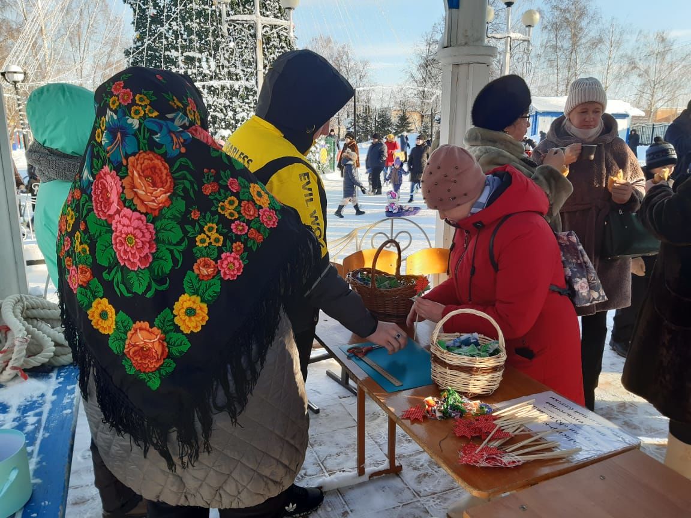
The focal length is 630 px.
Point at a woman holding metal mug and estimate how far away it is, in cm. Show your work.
Location: (594, 201)
Edges: (589, 77), (591, 409)
Size in the image = sqrt((591 - 589)**2 + (409 - 77)**2) = 332 px
True size ~ 166.4 cm
Depth = focal length * true size / size in the image = 630 * 166.4 / 332 = 315.8 cm
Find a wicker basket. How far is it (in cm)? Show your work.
Location: (466, 366)
Edges: (434, 331), (496, 389)
Size in the image = sqrt((496 - 434)**2 + (389 - 331)**2) = 85 px
True size ~ 25.8 cm
Depth = focal length * true size / size in the image = 630 * 25.8 / 85 = 191.2 cm
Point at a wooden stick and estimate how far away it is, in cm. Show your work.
Location: (549, 454)
Edges: (514, 455), (580, 450)
Size in the image = sqrt((580 - 514)**2 + (455 - 450)**2) = 66 px
True size ~ 17.2 cm
Depth = focal length * true size / size in the image = 630 * 17.2 / 66 = 164.2 cm
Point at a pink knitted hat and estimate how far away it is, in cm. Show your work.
Location: (451, 178)
Edges: (432, 208), (468, 153)
Size in the image = sqrt((468 - 432)**2 + (208 - 153)**2) = 66 px
True size ~ 22.7 cm
Depth = focal length * true size / size in the image = 630 * 22.7 / 66 = 216.7 cm
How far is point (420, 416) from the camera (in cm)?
183.7
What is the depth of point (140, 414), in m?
1.595
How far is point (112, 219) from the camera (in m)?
1.521
